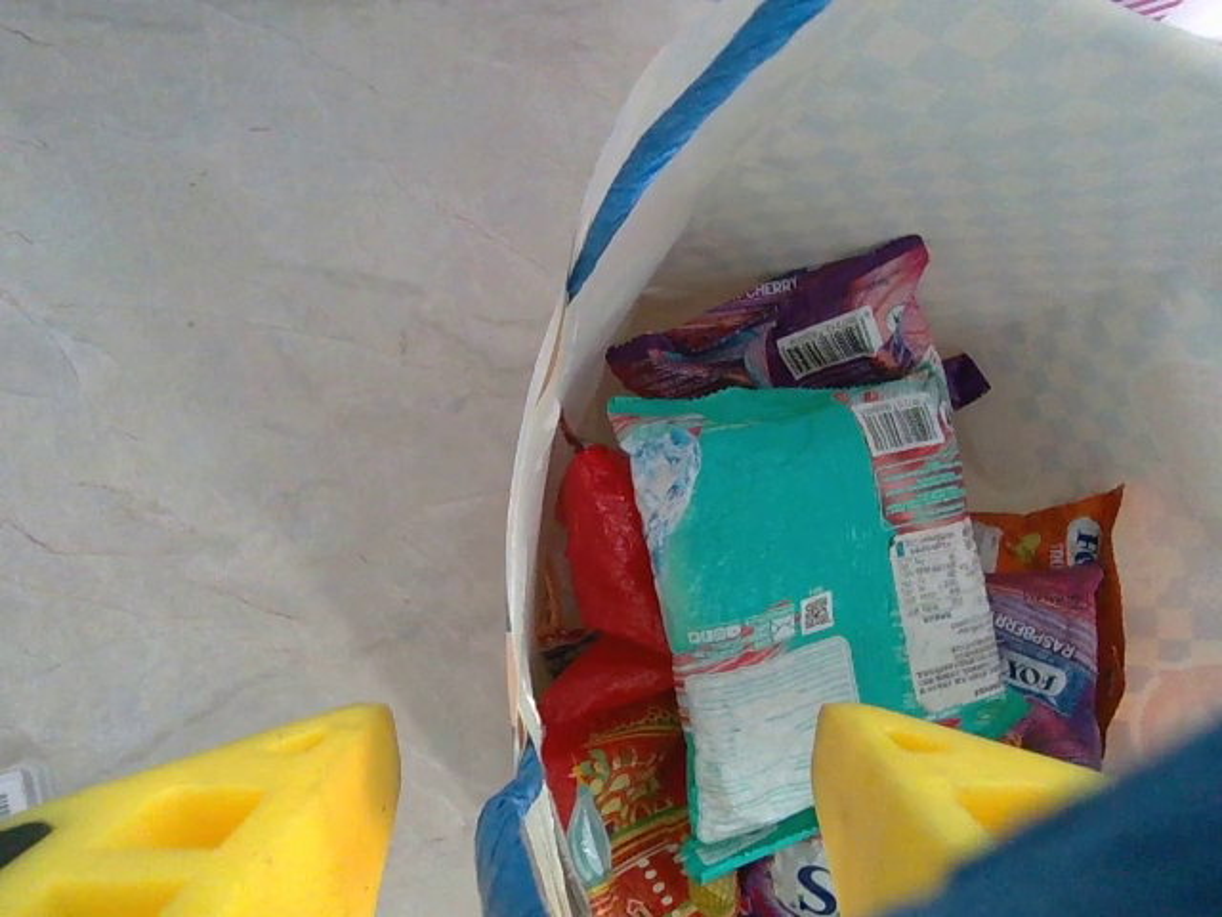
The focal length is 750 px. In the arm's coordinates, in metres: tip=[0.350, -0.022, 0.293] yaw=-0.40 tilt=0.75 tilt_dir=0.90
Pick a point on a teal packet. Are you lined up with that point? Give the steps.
Teal packet: at (821, 581)
Going straight down, the gripper lands at: (462, 685)
Offset right in the image ≈ 0.100 m
Offset up in the image ≈ 0.034 m
Image right, in the arm's axes = (cos(yaw), sin(yaw)) = (cos(-0.40), sin(-0.40)) = (0.921, -0.389)
Image up, in the arm's axes = (-sin(yaw), cos(yaw)) = (0.389, 0.921)
Move = offset right × image right + offset up × image up = 0.100 × (0.921, -0.389) + 0.034 × (0.389, 0.921) = (0.105, -0.008) m
Target = tip + move = (0.350, -0.022) + (0.105, -0.008) = (0.455, -0.030) m
Distance to move = √(0.105² + (-0.008)²) = 0.105 m
Lined up (within 0.02 m)? 0.105 ≥ 0.02, so no
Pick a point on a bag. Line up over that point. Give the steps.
Bag: at (799, 132)
Going straight down, the gripper lands at: (462, 685)
Offset right in the image ≈ 0.071 m
Offset up in the image ≈ 0.148 m
Image right, in the arm's axes = (cos(yaw), sin(yaw)) = (cos(-0.40), sin(-0.40)) = (0.921, -0.389)
Image up, in the arm's axes = (-sin(yaw), cos(yaw)) = (0.389, 0.921)
Move = offset right × image right + offset up × image up = 0.071 × (0.921, -0.389) + 0.148 × (0.389, 0.921) = (0.123, 0.109) m
Target = tip + move = (0.350, -0.022) + (0.123, 0.109) = (0.473, 0.087) m
Distance to move = √(0.123² + 0.109²) = 0.164 m
Lined up to begin with (within 0.02 m)? 0.164 ≥ 0.02, so no
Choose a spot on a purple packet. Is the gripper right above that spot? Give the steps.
Purple packet: at (842, 323)
Going straight down, the gripper lands at: (462, 685)
Offset right in the image ≈ 0.121 m
Offset up in the image ≈ 0.127 m
Image right, in the arm's axes = (cos(yaw), sin(yaw)) = (cos(-0.40), sin(-0.40)) = (0.921, -0.389)
Image up, in the arm's axes = (-sin(yaw), cos(yaw)) = (0.389, 0.921)
Move = offset right × image right + offset up × image up = 0.121 × (0.921, -0.389) + 0.127 × (0.389, 0.921) = (0.161, 0.070) m
Target = tip + move = (0.350, -0.022) + (0.161, 0.070) = (0.511, 0.048) m
Distance to move = √(0.161² + 0.070²) = 0.176 m
Lined up (within 0.02 m)? 0.176 ≥ 0.02, so no
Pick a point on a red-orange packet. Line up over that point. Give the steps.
Red-orange packet: at (1072, 533)
Going straight down, the gripper lands at: (462, 685)
Offset right in the image ≈ 0.227 m
Offset up in the image ≈ 0.057 m
Image right, in the arm's axes = (cos(yaw), sin(yaw)) = (cos(-0.40), sin(-0.40)) = (0.921, -0.389)
Image up, in the arm's axes = (-sin(yaw), cos(yaw)) = (0.389, 0.921)
Move = offset right × image right + offset up × image up = 0.227 × (0.921, -0.389) + 0.057 × (0.389, 0.921) = (0.231, -0.036) m
Target = tip + move = (0.350, -0.022) + (0.231, -0.036) = (0.581, -0.058) m
Distance to move = √(0.231² + (-0.036)²) = 0.234 m
Lined up to begin with (within 0.02 m)? 0.234 ≥ 0.02, so no
